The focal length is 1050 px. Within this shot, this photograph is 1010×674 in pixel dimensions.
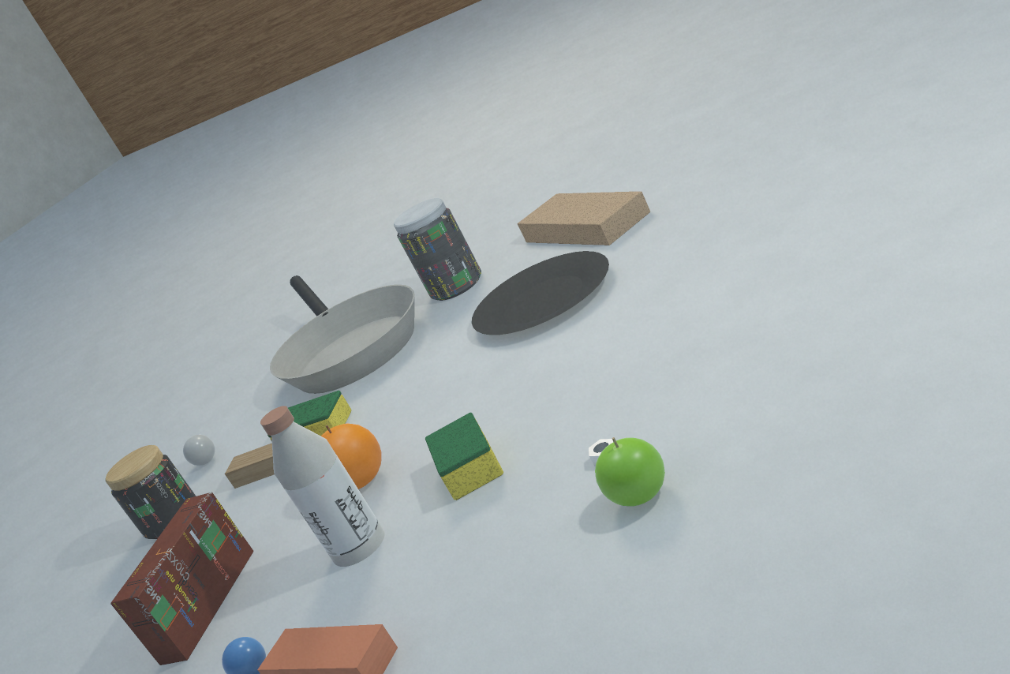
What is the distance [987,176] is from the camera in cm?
117.5

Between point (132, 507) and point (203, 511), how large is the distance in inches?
8.50

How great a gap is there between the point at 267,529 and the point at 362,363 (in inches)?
12.31

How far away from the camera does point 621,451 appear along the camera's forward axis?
0.925 m

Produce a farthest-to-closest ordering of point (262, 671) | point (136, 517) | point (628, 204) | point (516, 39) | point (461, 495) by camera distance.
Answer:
point (516, 39), point (628, 204), point (136, 517), point (461, 495), point (262, 671)

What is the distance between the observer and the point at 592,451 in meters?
1.028

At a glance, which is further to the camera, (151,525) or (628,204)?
(628,204)

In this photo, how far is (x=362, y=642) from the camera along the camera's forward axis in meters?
0.903

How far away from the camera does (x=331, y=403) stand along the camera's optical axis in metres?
1.360

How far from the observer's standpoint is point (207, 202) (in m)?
3.195

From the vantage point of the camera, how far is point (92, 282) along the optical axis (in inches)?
114.97

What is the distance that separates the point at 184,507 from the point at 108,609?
18.7 cm

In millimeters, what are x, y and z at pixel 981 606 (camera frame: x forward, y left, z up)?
(688, -311, -176)

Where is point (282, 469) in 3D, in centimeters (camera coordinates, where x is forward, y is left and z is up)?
(102.9, 21.7, -12.9)

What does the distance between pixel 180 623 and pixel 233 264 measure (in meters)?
1.419

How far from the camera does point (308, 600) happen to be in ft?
3.453

